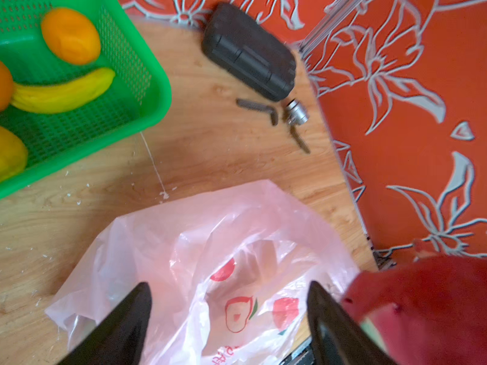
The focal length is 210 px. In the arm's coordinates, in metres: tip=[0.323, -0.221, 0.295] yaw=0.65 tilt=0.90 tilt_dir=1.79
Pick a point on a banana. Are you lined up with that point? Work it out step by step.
Banana: at (53, 99)
Where the gripper would land, going straight down: (144, 263)
Gap right in the picture ≈ -0.155 m
Gap up in the picture ≈ 0.213 m
Picture right, in the arm's axes = (cos(yaw), sin(yaw)) = (cos(0.65), sin(0.65)) = (0.796, 0.605)
Picture up, in the arm's axes = (-sin(yaw), cos(yaw)) = (-0.605, 0.796)
Move = gap right × picture right + gap up × picture up = -0.155 × (0.796, 0.605) + 0.213 × (-0.605, 0.796) = (-0.252, 0.076) m
Target = tip + move = (0.323, -0.221) + (-0.252, 0.076) = (0.071, -0.145) m
Distance to move = √((-0.252)² + 0.076²) = 0.263 m
Lined up (within 0.02 m)? 0.263 ≥ 0.02, so no
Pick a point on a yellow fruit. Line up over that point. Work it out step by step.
Yellow fruit: at (69, 32)
Where the gripper would land, going straight down: (144, 263)
Gap right in the picture ≈ -0.152 m
Gap up in the picture ≈ 0.313 m
Picture right, in the arm's axes = (cos(yaw), sin(yaw)) = (cos(0.65), sin(0.65)) = (0.796, 0.605)
Picture up, in the arm's axes = (-sin(yaw), cos(yaw)) = (-0.605, 0.796)
Move = gap right × picture right + gap up × picture up = -0.152 × (0.796, 0.605) + 0.313 × (-0.605, 0.796) = (-0.310, 0.157) m
Target = tip + move = (0.323, -0.221) + (-0.310, 0.157) = (0.013, -0.064) m
Distance to move = √((-0.310)² + 0.157²) = 0.347 m
Lined up before the move (within 0.02 m)? 0.347 ≥ 0.02, so no
